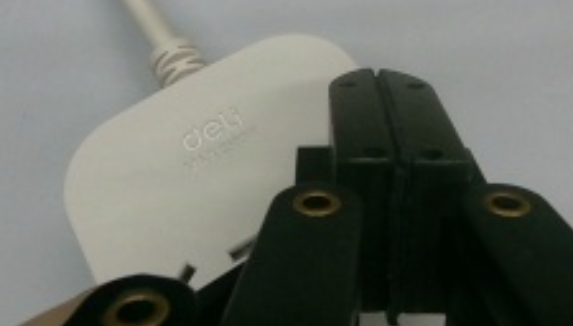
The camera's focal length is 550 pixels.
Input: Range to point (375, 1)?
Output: 6.6 in
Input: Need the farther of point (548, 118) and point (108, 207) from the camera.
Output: point (548, 118)
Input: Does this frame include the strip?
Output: yes
